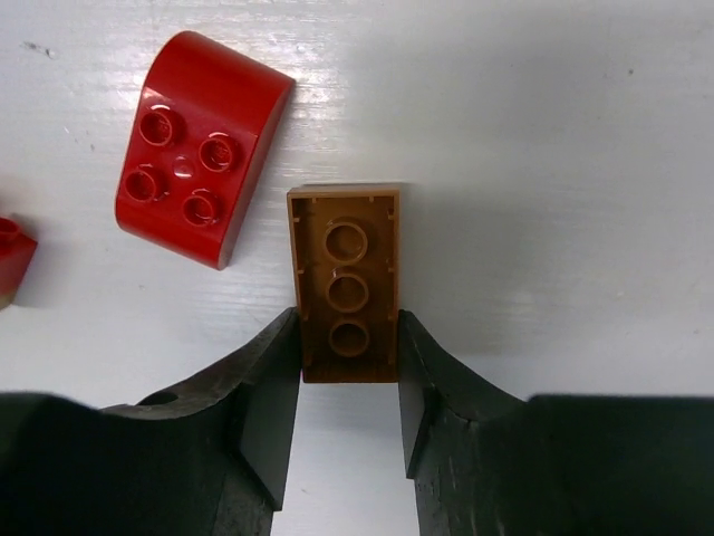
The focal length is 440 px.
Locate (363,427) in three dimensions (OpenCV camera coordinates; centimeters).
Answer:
(-0.1, 6.2, 16.6)

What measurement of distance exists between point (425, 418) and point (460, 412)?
0.041 ft

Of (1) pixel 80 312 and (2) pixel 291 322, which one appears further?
(1) pixel 80 312

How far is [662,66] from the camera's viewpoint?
0.394ft

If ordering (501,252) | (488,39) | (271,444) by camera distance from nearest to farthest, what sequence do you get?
(271,444) < (488,39) < (501,252)

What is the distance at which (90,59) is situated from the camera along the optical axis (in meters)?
0.12

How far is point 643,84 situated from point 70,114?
167mm

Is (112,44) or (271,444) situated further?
(112,44)

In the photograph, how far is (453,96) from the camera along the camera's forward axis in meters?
0.12

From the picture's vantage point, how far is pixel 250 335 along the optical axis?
154 millimetres

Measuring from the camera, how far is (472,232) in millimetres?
138

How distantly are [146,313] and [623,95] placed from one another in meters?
0.17

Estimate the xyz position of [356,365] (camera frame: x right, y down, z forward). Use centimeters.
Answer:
(-0.3, 3.3, 14.3)

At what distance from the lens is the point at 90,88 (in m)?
0.13

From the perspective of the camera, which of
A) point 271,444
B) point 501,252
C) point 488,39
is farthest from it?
point 501,252

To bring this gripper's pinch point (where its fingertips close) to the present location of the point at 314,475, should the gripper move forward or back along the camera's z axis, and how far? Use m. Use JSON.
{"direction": "forward", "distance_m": 0.027}

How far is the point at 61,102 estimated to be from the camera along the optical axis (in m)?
0.13

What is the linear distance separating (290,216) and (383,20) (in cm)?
5.9

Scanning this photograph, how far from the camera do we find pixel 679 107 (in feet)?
0.41

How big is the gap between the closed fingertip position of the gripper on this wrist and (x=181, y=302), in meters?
0.06

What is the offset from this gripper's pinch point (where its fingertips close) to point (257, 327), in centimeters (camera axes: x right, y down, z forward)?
(-3.3, 0.3, 0.4)

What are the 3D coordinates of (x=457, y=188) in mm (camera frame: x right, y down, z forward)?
(28, -23, 134)

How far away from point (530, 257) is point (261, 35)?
10.4cm

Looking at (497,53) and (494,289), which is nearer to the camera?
(497,53)

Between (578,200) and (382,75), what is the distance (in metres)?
0.07

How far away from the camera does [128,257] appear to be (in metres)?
0.15

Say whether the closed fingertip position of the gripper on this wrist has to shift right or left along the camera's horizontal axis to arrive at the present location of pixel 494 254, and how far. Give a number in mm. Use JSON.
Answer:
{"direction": "right", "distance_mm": 47}
